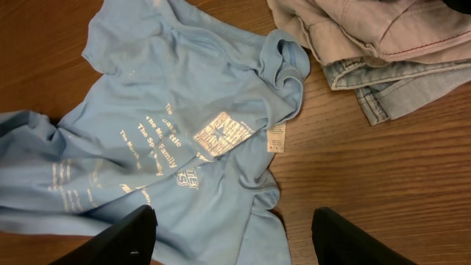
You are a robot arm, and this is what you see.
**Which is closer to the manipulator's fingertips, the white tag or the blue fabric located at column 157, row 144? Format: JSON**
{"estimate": "white tag"}

